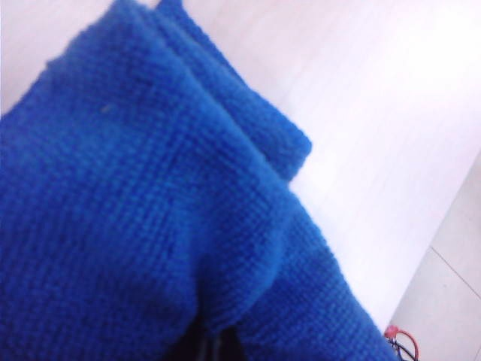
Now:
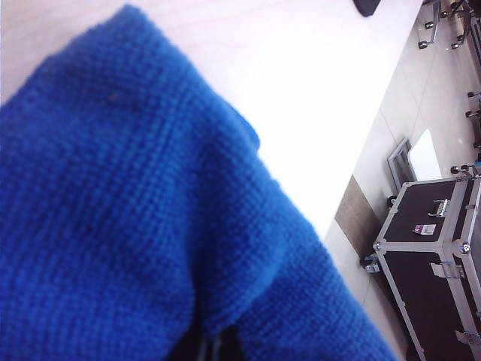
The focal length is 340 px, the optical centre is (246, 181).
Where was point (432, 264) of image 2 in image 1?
out of view
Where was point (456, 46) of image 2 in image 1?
out of view
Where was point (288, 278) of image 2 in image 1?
moved
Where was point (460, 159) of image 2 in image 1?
out of view
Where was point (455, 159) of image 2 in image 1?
out of view
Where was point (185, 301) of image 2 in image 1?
moved
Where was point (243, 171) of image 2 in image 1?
moved
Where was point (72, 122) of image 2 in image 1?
moved
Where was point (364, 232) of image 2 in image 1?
out of view
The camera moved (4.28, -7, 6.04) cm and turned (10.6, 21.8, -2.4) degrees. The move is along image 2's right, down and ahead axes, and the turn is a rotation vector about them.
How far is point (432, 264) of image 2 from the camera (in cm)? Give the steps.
Match in image 1: out of view, so can't triangulate
Estimated depth ≈ 142.5 cm
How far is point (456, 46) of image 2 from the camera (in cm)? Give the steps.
Match in image 1: out of view, so can't triangulate
Estimated depth ≈ 363.2 cm
